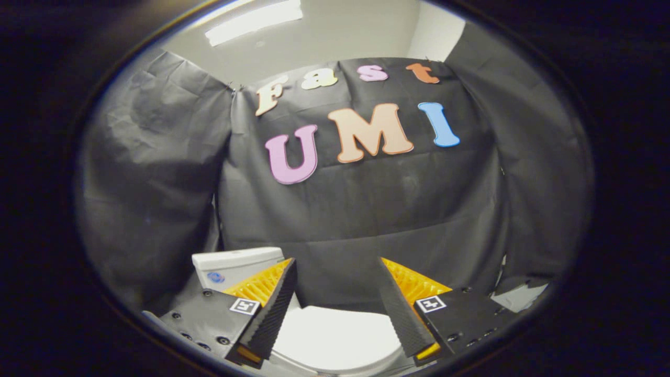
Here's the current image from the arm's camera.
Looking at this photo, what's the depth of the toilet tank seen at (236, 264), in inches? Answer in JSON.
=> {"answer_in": 16.2}
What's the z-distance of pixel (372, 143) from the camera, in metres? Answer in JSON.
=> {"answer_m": 0.711}
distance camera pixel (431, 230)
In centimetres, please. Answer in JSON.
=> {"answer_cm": 66.8}
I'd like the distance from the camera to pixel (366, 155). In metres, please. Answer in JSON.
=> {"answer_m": 0.726}
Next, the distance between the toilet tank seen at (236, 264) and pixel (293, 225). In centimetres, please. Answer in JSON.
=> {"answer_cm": 38.1}
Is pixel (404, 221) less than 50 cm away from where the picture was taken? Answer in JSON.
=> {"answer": false}
